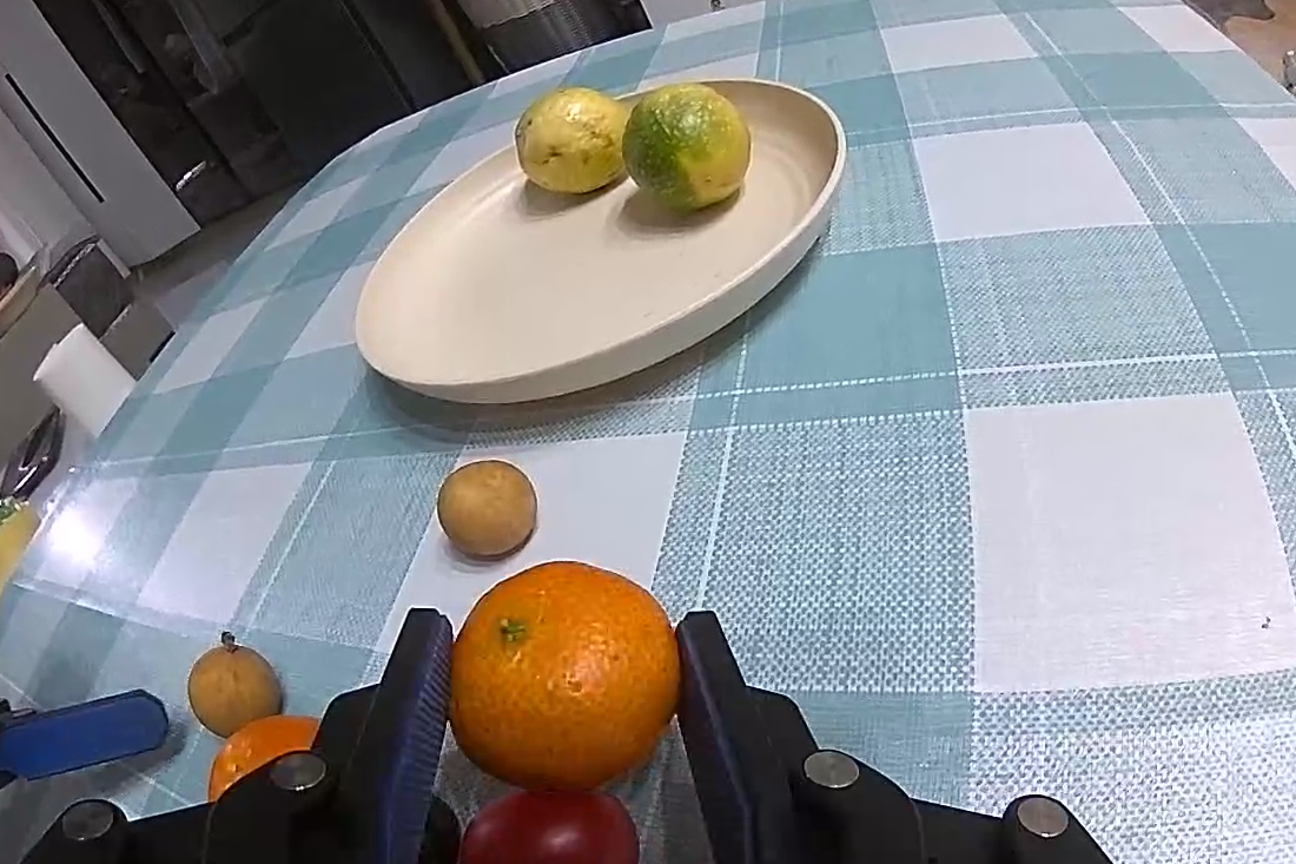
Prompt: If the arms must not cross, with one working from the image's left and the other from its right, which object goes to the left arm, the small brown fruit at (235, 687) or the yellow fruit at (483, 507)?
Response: the small brown fruit

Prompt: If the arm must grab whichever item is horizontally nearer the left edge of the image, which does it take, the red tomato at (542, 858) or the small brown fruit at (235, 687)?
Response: the small brown fruit

